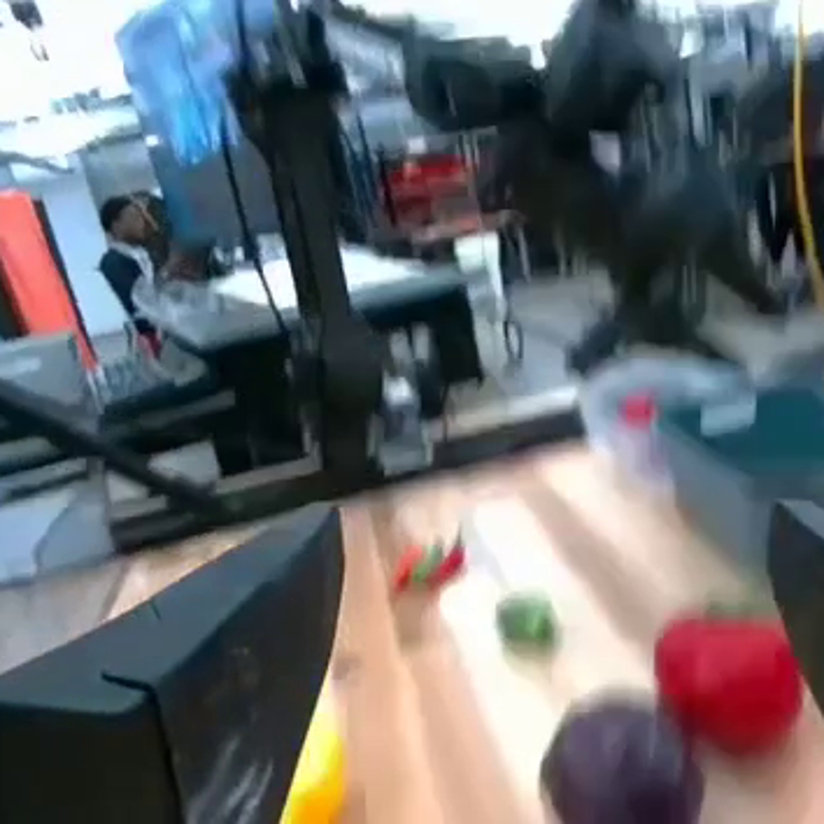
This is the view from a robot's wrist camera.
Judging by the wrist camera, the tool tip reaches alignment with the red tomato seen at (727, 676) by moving down.
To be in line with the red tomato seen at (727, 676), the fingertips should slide 9.2 cm to the right.
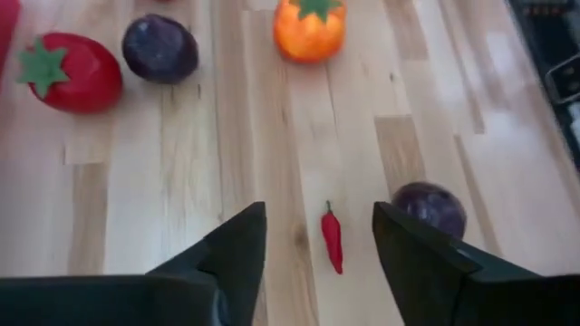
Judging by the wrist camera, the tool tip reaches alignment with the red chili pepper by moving down.
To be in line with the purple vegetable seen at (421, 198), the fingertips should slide 9.7 cm to the right.
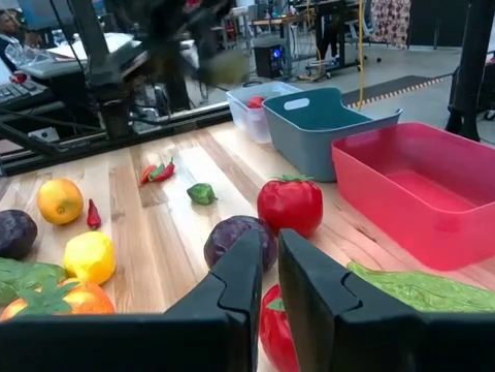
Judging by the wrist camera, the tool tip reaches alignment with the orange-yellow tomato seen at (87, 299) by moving down.
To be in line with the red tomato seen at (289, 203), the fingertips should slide 3.8 cm to the right.
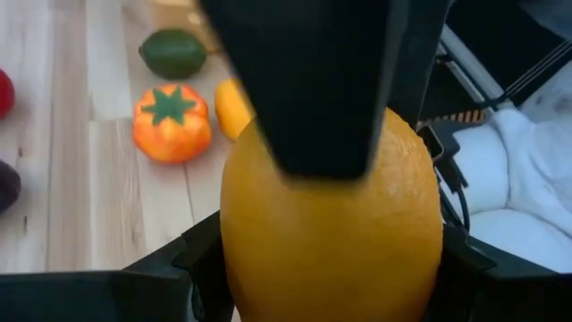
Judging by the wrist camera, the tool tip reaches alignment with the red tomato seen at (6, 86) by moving up.
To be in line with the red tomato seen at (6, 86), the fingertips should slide 28.2 cm to the left.
